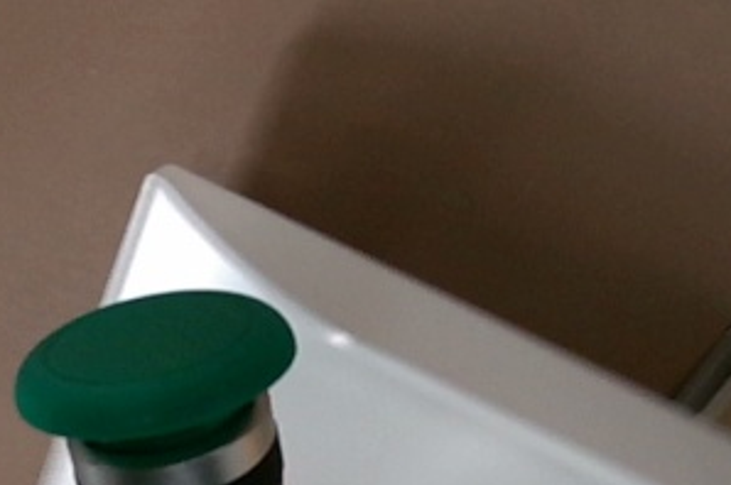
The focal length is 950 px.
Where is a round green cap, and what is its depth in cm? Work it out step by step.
Location: (148, 371)
Endpoints: (20, 371), (283, 371)
Size in the image = 283 - 20 = 263 px
Physical size ≈ 3.5 cm
Distance from the camera = focal length × physical size / size in the image = 950 × 3.5 / 263 = 12.6 cm
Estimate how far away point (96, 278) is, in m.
0.431
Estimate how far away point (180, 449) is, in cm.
12.4
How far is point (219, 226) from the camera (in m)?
0.296
